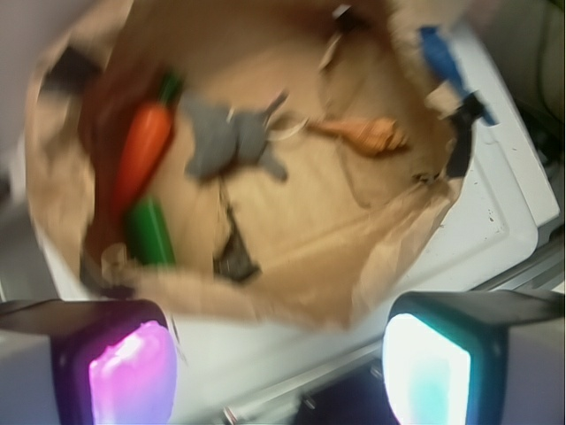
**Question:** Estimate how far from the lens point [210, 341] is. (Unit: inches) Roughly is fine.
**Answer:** about 9 in

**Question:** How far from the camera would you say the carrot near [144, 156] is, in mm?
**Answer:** about 236 mm

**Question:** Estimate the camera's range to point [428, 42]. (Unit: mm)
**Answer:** about 150 mm

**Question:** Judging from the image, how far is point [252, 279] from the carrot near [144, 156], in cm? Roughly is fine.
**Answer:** about 13 cm

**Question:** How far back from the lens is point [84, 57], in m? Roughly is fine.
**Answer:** about 0.18 m

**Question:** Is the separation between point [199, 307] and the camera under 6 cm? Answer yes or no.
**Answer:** no

